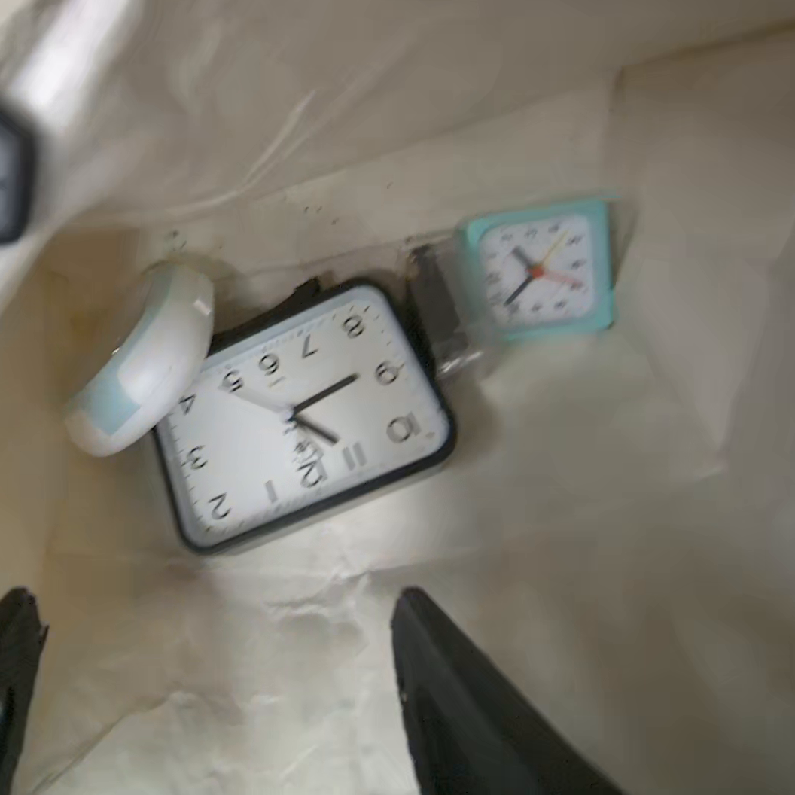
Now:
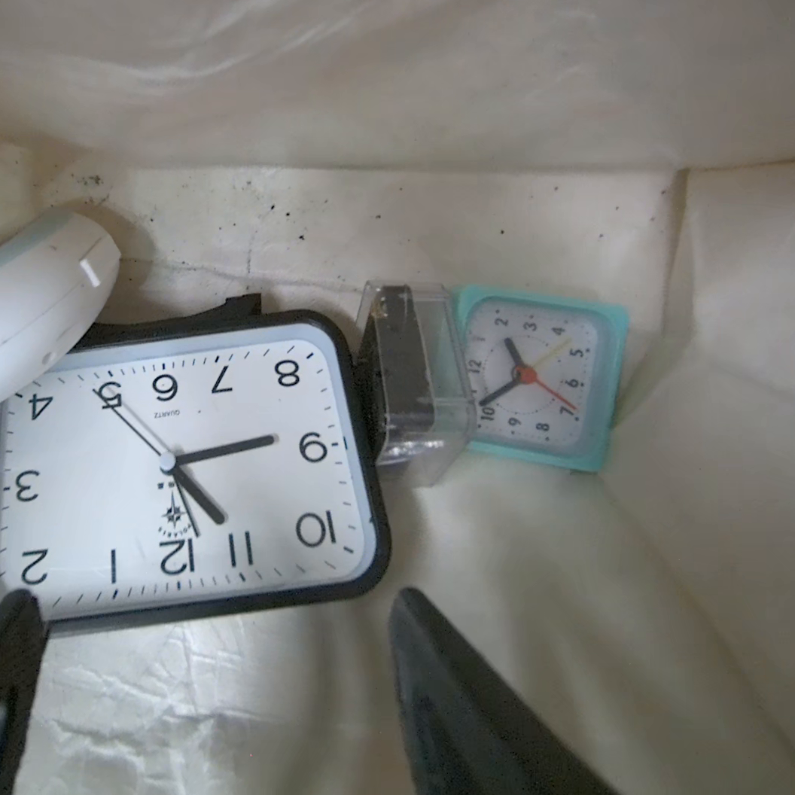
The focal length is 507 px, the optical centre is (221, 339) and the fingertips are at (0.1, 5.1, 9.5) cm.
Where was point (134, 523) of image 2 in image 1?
[276, 461]
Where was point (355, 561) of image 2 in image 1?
[436, 440]
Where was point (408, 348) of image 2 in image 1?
[439, 294]
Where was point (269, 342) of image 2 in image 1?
[334, 308]
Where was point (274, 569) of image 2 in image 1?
[380, 463]
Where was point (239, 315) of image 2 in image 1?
[307, 298]
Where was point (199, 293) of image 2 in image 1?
[273, 288]
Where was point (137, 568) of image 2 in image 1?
[287, 488]
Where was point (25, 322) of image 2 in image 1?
[176, 353]
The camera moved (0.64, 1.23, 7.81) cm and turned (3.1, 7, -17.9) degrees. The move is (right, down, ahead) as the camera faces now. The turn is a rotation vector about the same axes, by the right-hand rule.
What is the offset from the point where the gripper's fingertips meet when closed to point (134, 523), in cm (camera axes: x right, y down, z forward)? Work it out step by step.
Match in image 1: (276, 461)
Lens distortion: small, but non-square pixels can throw off triangulation
Depth by eye ≈ 18.2 cm
Right of the camera ≈ -3.1 cm
Down from the camera ≈ 6.2 cm
Offset = (right, down, depth) − fingertips = (-3.1, 6.2, 18.2) − (0.1, 5.1, 9.5) = (-3.2, 1.1, 8.7) cm
Is that point where the fingertips would close? no
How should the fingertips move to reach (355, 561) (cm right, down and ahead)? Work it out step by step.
Match in image 1: (436, 440)
Lens distortion: small, but non-square pixels can throw off triangulation
Depth by eye ≈ 17.2 cm
Right of the camera ≈ 4.6 cm
Down from the camera ≈ 7.0 cm
Offset = (right, down, depth) − fingertips = (4.6, 7.0, 17.2) − (0.1, 5.1, 9.5) = (4.5, 1.9, 7.7) cm
Is that point where the fingertips would close? no
